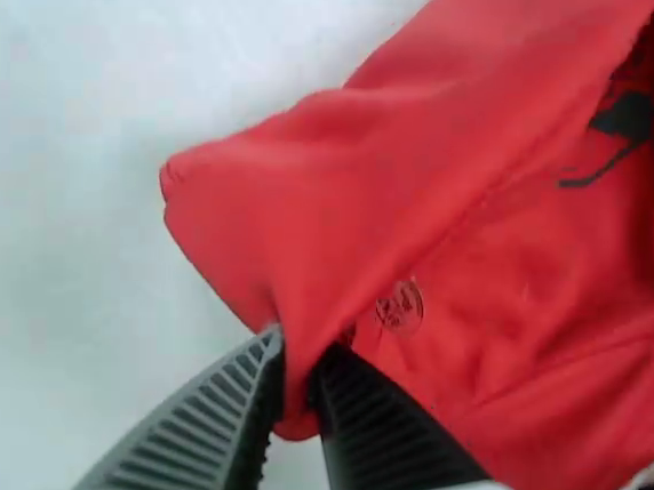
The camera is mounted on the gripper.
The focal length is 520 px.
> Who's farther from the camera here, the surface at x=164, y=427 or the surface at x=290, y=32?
The surface at x=290, y=32.
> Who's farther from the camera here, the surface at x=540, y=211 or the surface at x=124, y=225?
The surface at x=124, y=225.
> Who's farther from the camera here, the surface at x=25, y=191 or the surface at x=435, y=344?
The surface at x=25, y=191.
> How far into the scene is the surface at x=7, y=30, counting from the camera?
26.4 cm.
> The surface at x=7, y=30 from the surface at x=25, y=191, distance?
8.3 cm.
